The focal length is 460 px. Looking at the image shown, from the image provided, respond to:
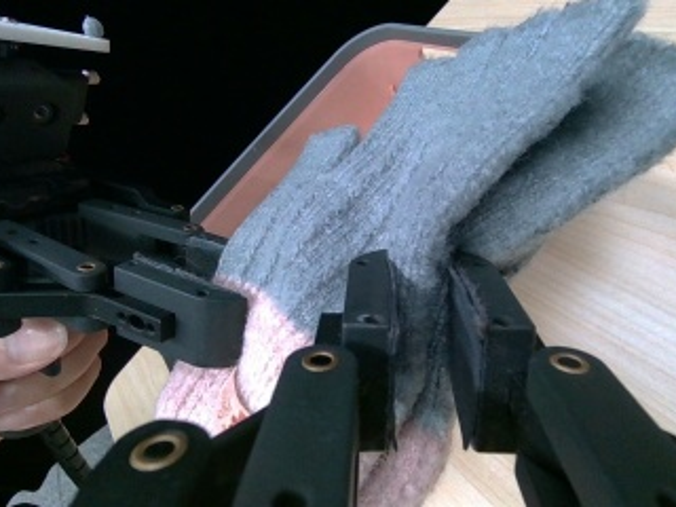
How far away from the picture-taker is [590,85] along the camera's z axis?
92mm

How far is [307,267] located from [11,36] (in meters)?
0.134

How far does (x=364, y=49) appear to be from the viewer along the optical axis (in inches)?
13.95

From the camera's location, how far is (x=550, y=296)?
255mm

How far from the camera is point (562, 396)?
5.8cm

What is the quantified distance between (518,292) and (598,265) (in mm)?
47

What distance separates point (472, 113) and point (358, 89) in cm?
27.5

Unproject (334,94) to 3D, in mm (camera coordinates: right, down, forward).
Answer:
(-2, -126, 363)

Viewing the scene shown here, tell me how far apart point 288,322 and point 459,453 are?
0.540 ft

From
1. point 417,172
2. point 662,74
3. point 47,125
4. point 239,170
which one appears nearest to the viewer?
point 662,74

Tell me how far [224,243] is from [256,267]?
33 millimetres

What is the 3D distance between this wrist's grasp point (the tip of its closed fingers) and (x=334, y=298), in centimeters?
2.0

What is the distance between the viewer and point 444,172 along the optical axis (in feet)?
0.349

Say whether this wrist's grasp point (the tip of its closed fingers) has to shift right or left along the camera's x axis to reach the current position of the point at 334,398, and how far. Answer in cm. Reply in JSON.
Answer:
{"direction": "left", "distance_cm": 1.7}

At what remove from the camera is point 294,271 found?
132 millimetres

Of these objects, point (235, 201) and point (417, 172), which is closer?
point (417, 172)

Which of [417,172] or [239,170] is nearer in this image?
[417,172]

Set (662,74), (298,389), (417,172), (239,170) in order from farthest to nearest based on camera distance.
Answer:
(239,170) > (417,172) > (662,74) > (298,389)

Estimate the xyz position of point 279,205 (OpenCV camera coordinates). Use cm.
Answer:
(-1.9, -1.6, 15.5)

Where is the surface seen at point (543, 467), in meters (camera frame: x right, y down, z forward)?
(0.029, 0.031, 0.063)

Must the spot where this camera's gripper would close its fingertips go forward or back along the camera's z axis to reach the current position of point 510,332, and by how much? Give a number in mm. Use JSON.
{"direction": "back", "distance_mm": 41}

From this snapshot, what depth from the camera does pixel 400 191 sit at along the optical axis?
0.405 feet

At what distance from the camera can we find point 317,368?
6.7 cm

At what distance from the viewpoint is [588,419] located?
0.176ft

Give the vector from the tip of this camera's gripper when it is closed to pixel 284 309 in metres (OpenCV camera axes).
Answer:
(-0.032, 0.009, 0.016)

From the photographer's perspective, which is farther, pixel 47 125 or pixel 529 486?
pixel 47 125

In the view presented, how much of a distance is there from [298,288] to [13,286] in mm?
80
